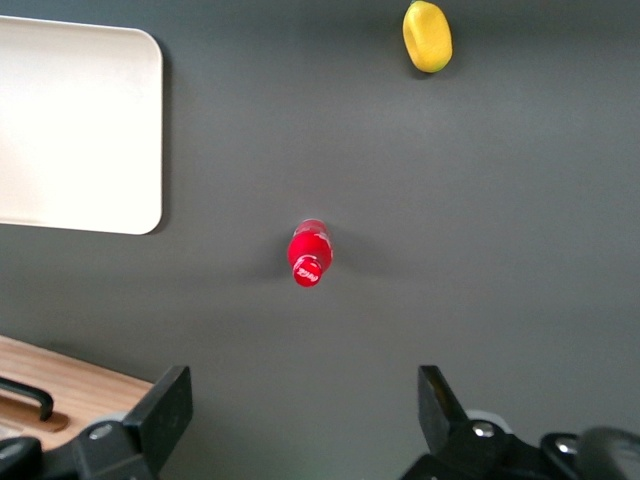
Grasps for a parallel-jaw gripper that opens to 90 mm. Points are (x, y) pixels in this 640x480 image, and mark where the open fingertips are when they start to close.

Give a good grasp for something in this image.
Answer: [[283, 255], [336, 261]]

